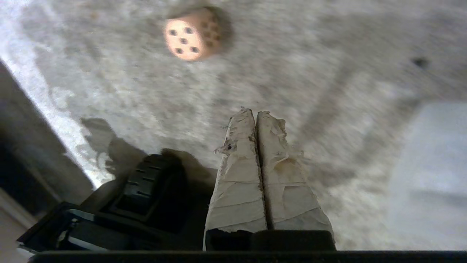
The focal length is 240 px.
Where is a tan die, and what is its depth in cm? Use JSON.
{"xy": [189, 34], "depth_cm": 26.6}
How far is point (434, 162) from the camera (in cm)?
31.7
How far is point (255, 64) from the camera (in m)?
0.32
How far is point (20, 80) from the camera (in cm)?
51.4
